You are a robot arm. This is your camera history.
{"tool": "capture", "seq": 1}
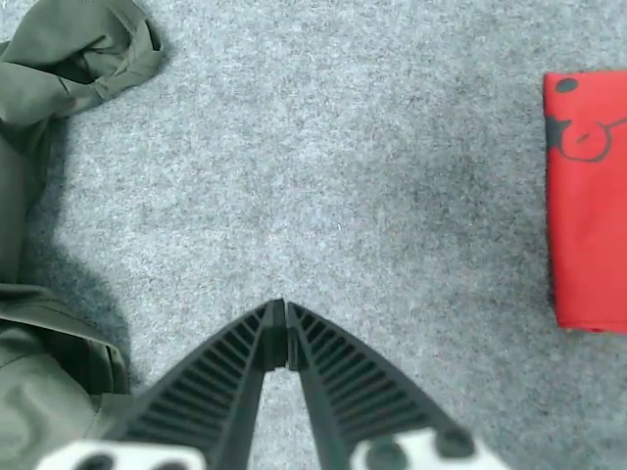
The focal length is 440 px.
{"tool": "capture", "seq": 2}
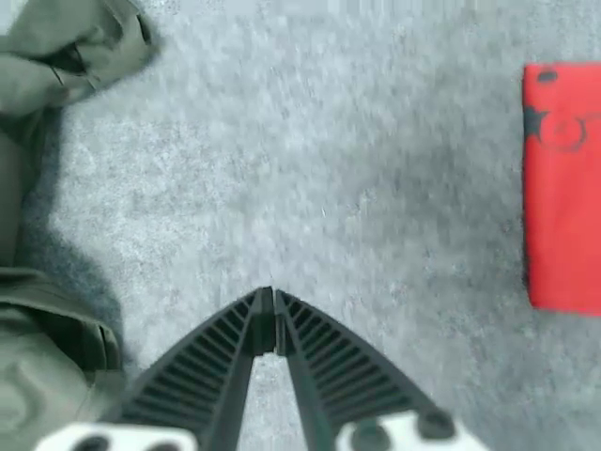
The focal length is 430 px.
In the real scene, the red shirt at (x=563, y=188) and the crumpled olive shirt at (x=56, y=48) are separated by 268 mm, point to point.
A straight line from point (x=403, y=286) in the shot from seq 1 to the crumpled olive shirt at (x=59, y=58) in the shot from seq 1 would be 212 mm long.
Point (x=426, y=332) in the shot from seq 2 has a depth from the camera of 239 mm.
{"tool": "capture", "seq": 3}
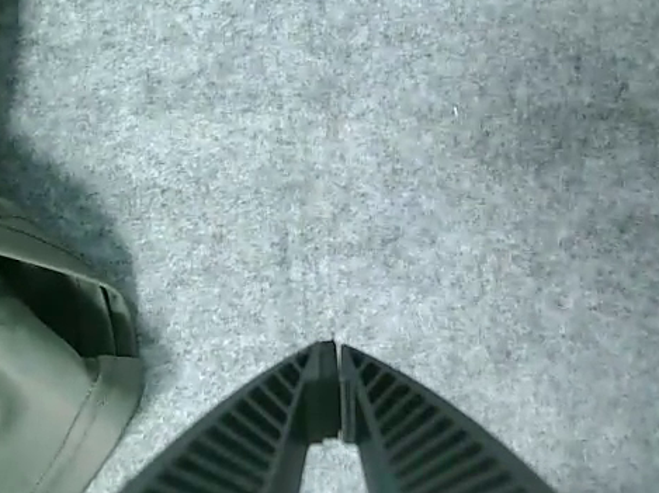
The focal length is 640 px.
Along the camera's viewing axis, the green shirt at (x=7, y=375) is 196 mm out.
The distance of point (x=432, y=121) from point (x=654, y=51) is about 75 mm.
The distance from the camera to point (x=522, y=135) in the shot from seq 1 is 232 mm.
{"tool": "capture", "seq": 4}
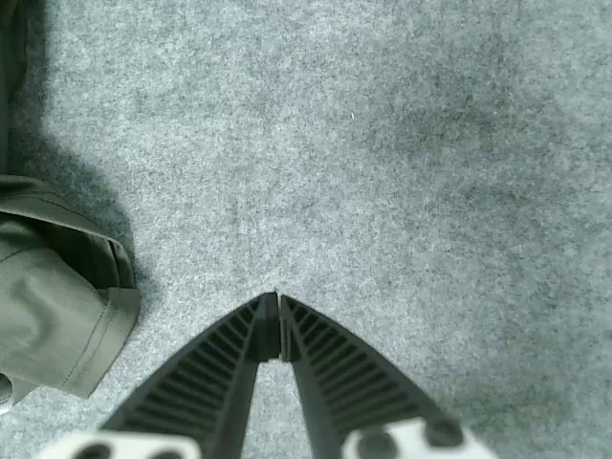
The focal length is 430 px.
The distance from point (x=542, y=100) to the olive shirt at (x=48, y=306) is 243 mm.
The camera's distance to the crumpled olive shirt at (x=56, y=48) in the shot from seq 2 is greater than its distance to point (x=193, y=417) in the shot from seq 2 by 142 mm.
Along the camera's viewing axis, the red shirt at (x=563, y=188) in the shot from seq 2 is 212 mm out.
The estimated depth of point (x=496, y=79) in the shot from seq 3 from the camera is 211 mm.
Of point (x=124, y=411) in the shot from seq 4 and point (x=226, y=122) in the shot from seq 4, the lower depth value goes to point (x=124, y=411) in the shot from seq 4.
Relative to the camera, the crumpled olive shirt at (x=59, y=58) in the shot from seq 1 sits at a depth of 226 mm.
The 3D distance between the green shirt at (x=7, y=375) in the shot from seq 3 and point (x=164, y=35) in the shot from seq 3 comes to 118 mm.
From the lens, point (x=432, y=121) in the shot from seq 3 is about 216 mm away.
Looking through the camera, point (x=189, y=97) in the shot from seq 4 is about 211 mm away.
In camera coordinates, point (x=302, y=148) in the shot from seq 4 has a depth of 216 mm.
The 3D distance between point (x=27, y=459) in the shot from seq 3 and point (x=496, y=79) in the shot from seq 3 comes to 196 mm.
